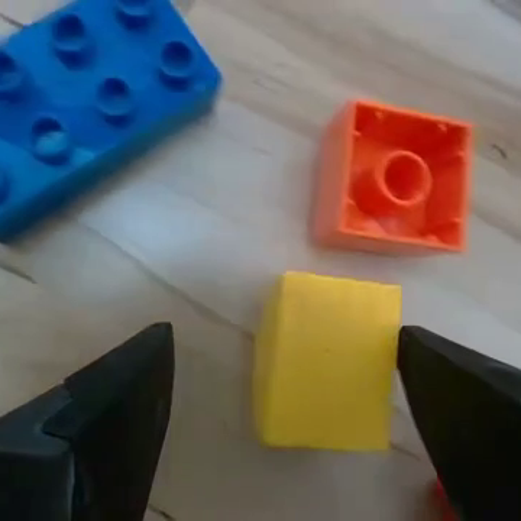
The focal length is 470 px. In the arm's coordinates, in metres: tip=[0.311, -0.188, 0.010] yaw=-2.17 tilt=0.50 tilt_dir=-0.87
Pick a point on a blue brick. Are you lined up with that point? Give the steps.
Blue brick: at (52, 107)
Going straight down, the gripper lands at: (296, 342)
Gap right in the picture ≈ -0.055 m
Gap up in the picture ≈ 0.050 m
Picture right, in the arm's axes = (cos(yaw), sin(yaw)) = (cos(-2.17), sin(-2.17)) = (-0.564, -0.826)
Picture up, in the arm's axes = (-sin(yaw), cos(yaw)) = (0.826, -0.564)
Move = gap right × picture right + gap up × picture up = -0.055 × (-0.564, -0.826) + 0.050 × (0.826, -0.564) = (0.072, 0.017) m
New position = tip + move = (0.311, -0.188) + (0.072, 0.017) = (0.383, -0.171) m
Distance to move = √(0.072² + 0.017²) = 0.074 m
Lined up (within 0.02 m)? 0.074 ≥ 0.02, so no
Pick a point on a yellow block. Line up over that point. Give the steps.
Yellow block: at (327, 359)
Going straight down, the gripper lands at: (296, 342)
Gap right in the picture ≈ 0.007 m
Gap up in the picture ≈ -0.004 m
Picture right, in the arm's axes = (cos(yaw), sin(yaw)) = (cos(-2.17), sin(-2.17)) = (-0.564, -0.826)
Picture up, in the arm's axes = (-sin(yaw), cos(yaw)) = (0.826, -0.564)
Move = gap right × picture right + gap up × picture up = 0.007 × (-0.564, -0.826) + (-0.004) × (0.826, -0.564) = (-0.007, -0.004) m
New position = tip + move = (0.311, -0.188) + (-0.007, -0.004) = (0.304, -0.192) m
Distance to move = √((-0.007)² + (-0.004)²) = 0.008 m
Lined up to begin with (within 0.02 m)? 0.008 < 0.02, so yes
